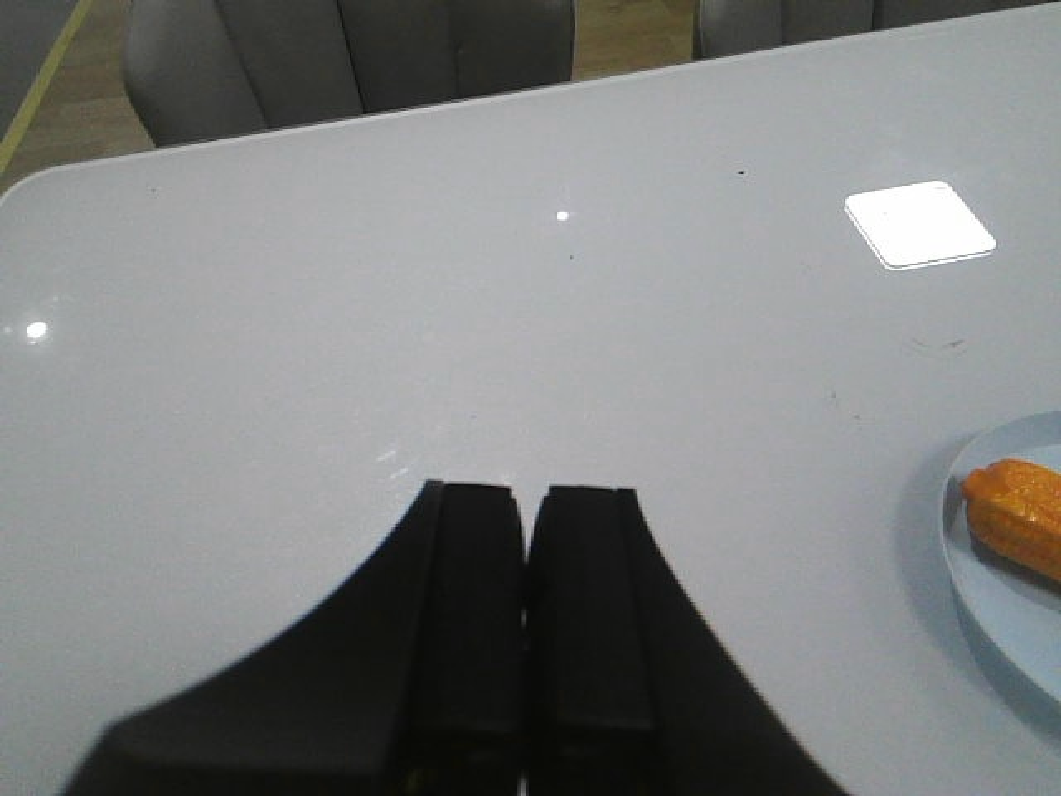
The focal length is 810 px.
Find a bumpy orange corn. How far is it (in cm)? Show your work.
Position in the image: (1012, 496)
Edges: (1011, 460), (1011, 559)
Size in pixels = 559 - 460 = 99 px
Actual size: about 4.8 cm
Depth = focal length * actual size / size in pixels = 810 * 4.8 / 99 = 39.3 cm
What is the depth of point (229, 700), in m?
0.069
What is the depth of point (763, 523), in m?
0.442
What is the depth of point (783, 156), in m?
0.678
